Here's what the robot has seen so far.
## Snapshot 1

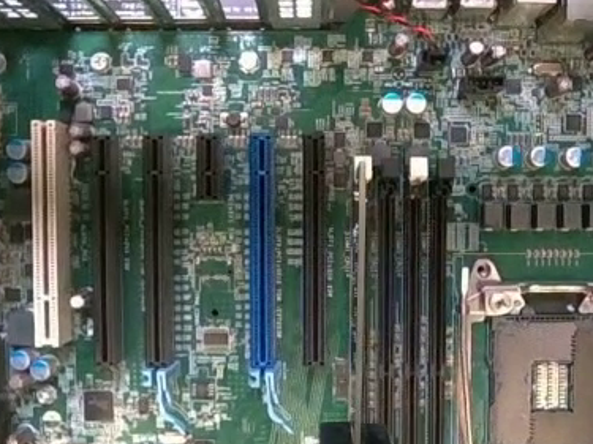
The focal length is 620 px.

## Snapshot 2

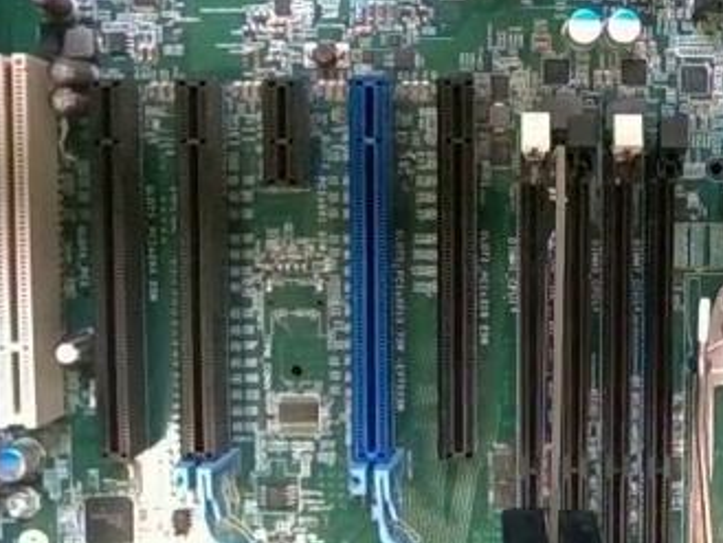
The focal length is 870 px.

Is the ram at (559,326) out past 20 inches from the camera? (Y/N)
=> N.
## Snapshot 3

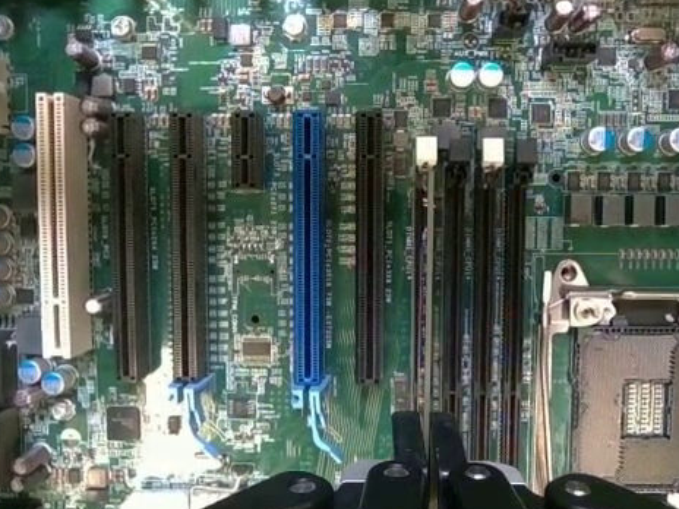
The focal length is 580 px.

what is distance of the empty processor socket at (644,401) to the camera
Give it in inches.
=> 7.5
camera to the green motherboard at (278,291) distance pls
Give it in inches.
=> 7.9
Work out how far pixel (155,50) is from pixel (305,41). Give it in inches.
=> 2.0
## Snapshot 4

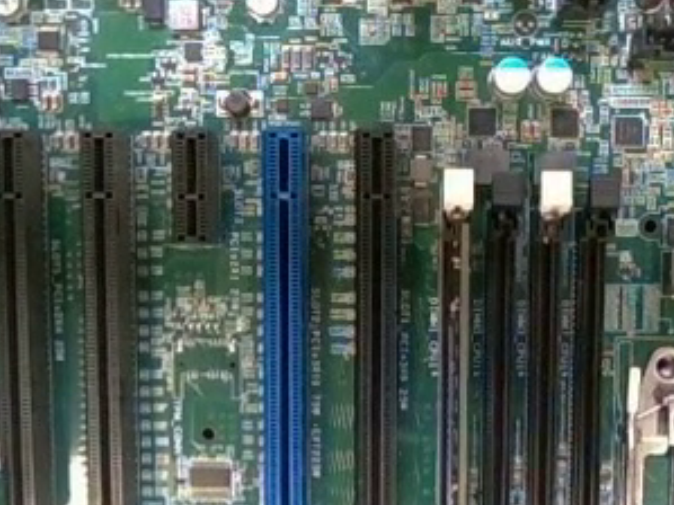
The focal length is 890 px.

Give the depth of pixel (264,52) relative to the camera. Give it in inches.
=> 8.2
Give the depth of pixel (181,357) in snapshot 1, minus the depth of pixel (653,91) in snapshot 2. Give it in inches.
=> 1.9
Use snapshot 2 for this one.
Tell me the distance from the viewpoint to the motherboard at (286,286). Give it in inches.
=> 8.5
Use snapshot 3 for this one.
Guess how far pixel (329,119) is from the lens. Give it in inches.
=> 7.7
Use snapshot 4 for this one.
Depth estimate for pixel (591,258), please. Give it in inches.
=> 7.8
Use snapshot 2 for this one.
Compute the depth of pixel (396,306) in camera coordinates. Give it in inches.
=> 8.4
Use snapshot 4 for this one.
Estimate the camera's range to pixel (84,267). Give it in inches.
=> 8.1
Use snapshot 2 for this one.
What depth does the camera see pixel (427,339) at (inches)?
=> 8.4
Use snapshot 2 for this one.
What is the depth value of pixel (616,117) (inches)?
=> 7.3
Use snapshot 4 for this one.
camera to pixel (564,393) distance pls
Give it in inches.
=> 7.9
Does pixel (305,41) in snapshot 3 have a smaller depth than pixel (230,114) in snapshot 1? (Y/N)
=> Y.
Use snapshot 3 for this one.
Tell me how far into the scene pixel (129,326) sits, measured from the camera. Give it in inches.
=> 7.7
